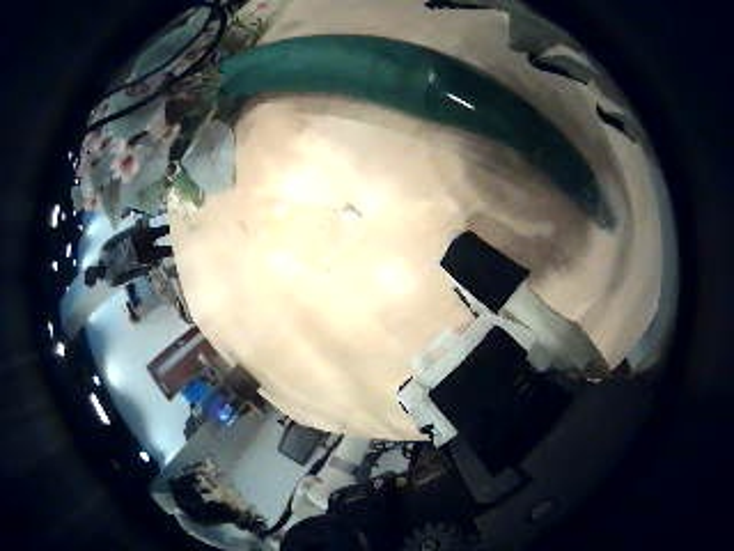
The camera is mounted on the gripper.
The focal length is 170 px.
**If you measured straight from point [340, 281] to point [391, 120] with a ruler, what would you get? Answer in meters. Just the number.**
0.112

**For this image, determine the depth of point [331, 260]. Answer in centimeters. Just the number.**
12.9

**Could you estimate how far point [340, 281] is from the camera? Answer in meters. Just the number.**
0.134

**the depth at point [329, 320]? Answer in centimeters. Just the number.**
16.1

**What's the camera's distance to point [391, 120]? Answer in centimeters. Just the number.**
7.3

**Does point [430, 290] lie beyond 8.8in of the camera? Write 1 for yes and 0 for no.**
0

